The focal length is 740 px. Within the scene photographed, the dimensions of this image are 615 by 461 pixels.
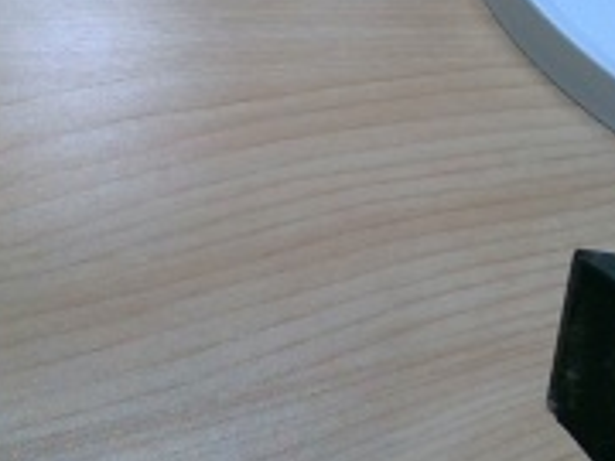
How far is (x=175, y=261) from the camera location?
14.4cm

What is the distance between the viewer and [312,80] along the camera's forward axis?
0.199m

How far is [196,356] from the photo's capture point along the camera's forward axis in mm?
131

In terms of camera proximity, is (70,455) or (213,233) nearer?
(70,455)

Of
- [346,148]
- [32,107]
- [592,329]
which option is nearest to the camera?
[592,329]

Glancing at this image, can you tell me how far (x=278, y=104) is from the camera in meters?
0.188

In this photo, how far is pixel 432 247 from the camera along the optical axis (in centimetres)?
16.9

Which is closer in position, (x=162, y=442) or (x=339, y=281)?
(x=162, y=442)

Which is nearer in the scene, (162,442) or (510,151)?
(162,442)

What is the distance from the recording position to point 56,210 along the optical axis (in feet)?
0.471

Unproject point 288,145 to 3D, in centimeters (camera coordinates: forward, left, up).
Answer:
(17.8, 0.5, 2.0)

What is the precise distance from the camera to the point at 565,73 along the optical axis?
230 mm

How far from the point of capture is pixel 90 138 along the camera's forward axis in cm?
16.0

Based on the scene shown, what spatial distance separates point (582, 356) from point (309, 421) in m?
0.050

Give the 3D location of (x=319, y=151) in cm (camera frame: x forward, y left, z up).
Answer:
(18.0, -0.2, 1.8)

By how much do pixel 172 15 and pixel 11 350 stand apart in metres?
0.113

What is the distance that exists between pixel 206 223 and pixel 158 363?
0.119 feet

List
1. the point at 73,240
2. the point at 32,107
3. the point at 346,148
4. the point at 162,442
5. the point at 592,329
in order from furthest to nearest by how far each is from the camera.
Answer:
the point at 346,148
the point at 32,107
the point at 73,240
the point at 162,442
the point at 592,329

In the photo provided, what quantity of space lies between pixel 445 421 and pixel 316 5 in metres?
0.135

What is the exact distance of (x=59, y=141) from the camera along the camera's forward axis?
157 mm

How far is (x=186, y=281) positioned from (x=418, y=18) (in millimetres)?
132

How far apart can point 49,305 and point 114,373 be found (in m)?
0.018

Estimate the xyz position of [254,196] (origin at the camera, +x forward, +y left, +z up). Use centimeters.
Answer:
(16.3, 1.2, 0.7)
